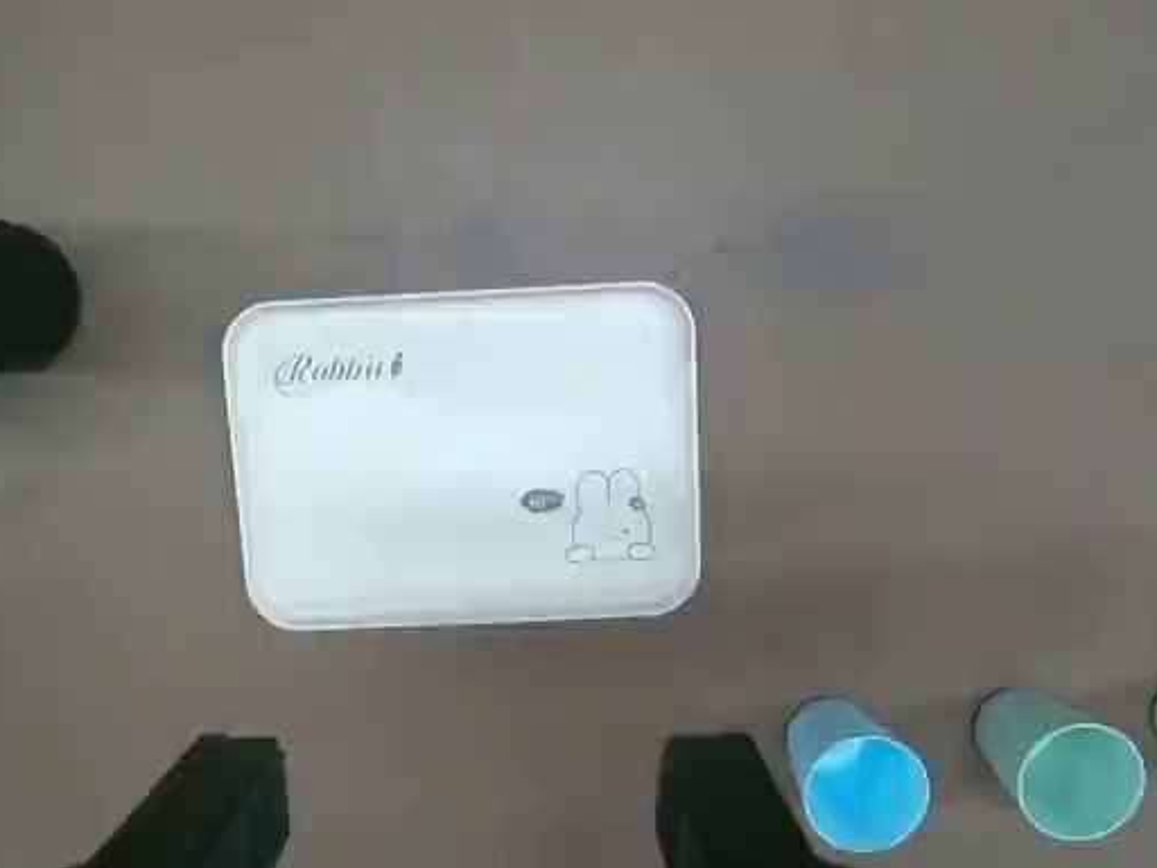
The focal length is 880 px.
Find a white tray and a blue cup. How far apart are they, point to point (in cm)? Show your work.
White tray: pixel (464, 455), depth ≈ 58.7 cm
Blue cup: pixel (862, 783), depth ≈ 54.7 cm
Gap in the image plane ≈ 32.7 cm
Depth gap = 58.7 − 54.7 = 4.0 cm
Distance = √(gap in the image plane² + depth gap²) = √(32.7² + 4.0²) = 32.9 cm
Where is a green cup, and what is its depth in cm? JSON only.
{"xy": [1065, 767], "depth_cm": 56.0}
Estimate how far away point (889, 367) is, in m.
0.572
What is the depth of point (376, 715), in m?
0.618
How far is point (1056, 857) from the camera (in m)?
0.625
